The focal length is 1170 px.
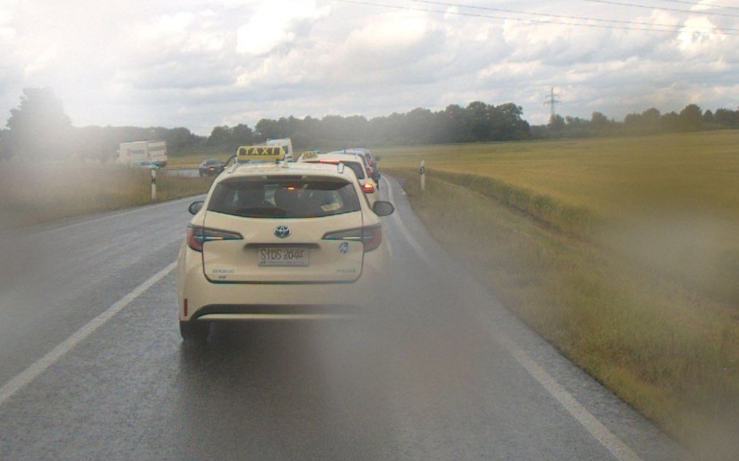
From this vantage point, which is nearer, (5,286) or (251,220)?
(251,220)

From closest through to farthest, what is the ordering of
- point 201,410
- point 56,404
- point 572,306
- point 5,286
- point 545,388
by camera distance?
point 56,404 → point 545,388 → point 201,410 → point 572,306 → point 5,286

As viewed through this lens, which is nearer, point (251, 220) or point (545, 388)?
point (545, 388)

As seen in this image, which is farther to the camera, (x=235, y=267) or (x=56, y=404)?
(x=235, y=267)

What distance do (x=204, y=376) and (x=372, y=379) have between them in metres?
1.20

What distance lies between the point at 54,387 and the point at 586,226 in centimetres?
2196

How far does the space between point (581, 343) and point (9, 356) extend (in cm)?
460

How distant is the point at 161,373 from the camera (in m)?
8.36

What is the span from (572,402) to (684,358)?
1946 mm

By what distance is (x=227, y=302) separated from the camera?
8690 mm

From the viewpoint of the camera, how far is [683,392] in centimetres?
799

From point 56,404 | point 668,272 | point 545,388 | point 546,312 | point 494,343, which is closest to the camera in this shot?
point 56,404

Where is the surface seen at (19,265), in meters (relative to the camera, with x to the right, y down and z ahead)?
(-5.01, 0.48, 16.61)

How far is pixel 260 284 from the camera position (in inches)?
343

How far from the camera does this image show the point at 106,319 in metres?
11.1

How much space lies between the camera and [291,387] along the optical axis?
8130 millimetres

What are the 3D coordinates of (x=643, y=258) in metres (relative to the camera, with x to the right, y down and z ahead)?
(5.28, 0.51, 23.12)

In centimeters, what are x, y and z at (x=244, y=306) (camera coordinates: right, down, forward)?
(-92, 53, 867)

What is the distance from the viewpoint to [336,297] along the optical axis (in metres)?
8.71

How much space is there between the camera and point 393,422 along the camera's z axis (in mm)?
8895

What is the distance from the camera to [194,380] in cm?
875

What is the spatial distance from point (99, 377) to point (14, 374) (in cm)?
60

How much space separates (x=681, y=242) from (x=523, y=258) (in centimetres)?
487
